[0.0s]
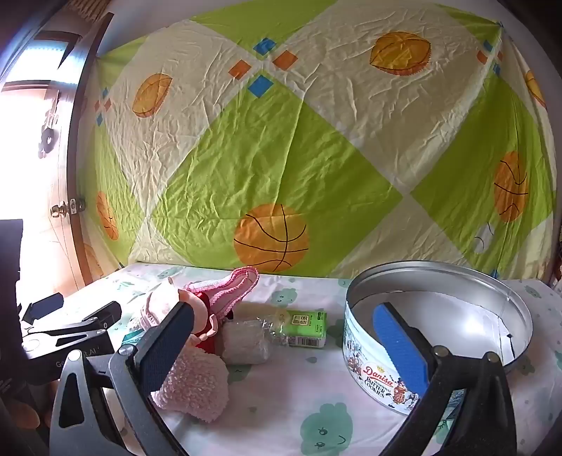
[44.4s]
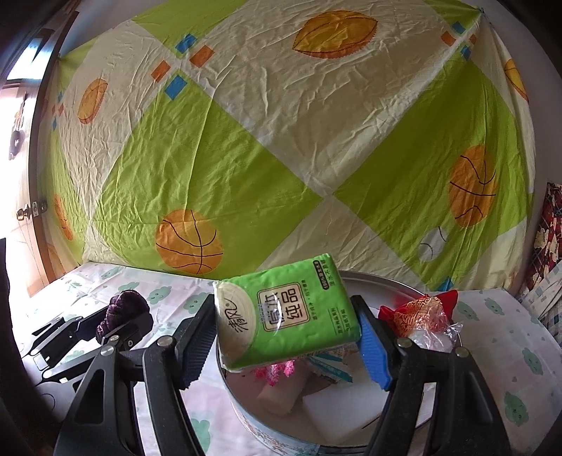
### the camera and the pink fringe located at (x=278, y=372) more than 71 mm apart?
yes

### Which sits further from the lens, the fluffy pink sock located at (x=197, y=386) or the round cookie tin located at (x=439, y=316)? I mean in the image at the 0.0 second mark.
The round cookie tin is further.

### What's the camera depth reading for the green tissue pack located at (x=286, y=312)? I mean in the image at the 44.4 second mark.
About 98 mm.

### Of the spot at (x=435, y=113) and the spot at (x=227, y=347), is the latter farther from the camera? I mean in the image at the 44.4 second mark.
no

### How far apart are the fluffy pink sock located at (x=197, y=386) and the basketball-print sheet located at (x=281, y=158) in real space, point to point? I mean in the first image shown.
The distance is about 345 mm.

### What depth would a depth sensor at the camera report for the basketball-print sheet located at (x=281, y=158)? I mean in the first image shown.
Approximately 351 mm.

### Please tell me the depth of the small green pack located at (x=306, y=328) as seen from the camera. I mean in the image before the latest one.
Somewhere near 244 mm.

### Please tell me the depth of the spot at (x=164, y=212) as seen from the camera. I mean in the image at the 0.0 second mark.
441 mm.

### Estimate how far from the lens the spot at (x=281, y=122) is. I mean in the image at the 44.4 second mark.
About 282 mm.

